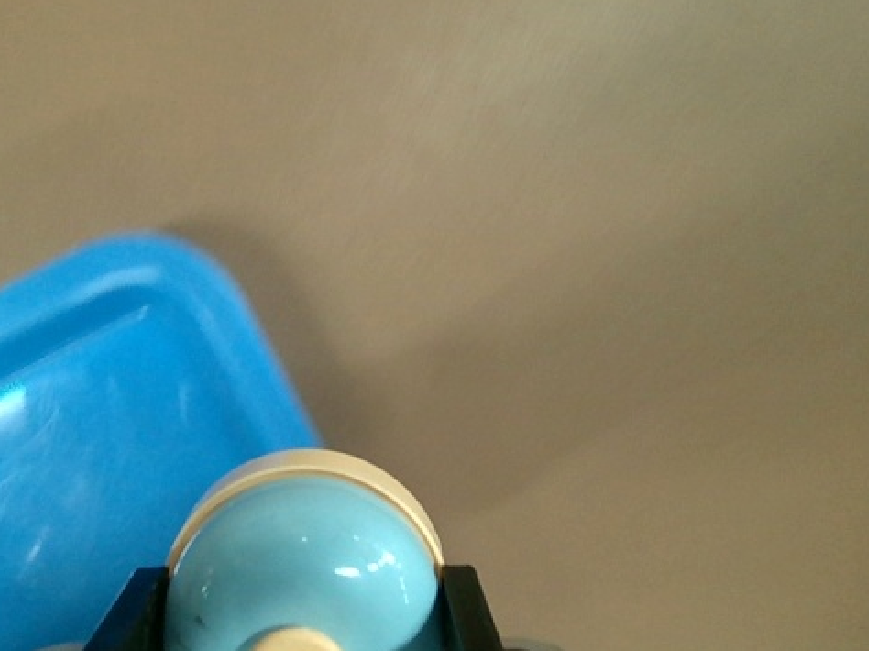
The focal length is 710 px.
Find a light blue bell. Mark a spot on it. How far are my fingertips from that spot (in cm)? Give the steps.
Where the fingertips would meet: at (304, 596), depth ≈ 16.4 cm
Light blue bell: at (301, 602), depth ≈ 12.2 cm
Forward = object depth - fingertip depth = 12.2 - 16.4 = -4.2 cm
Right of the fingertips ≈ 0.2 cm
Down from the fingertips ≈ -1.4 cm
Straight-line distance = √(forward² + right² + down²) = √((-4.2)² + 0.2² + (-1.4)²) = 4.4 cm
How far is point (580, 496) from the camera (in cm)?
26.0
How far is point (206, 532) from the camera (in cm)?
13.3
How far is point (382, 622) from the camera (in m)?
0.124
